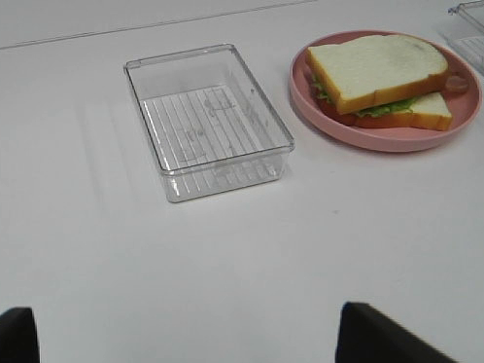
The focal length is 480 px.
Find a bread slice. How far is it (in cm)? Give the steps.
Location: (365, 72)
Endpoints: (320, 81), (443, 57)
Apparent span = √((443 - 320)² + (81 - 57)²) = 125 px
Real span ≈ 13.8 cm
Distance from the camera = focal length · real span / apparent span = 480 · 13.8 / 125 = 53.0 cm
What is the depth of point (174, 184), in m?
0.46
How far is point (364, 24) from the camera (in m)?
0.68
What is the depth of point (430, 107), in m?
0.52
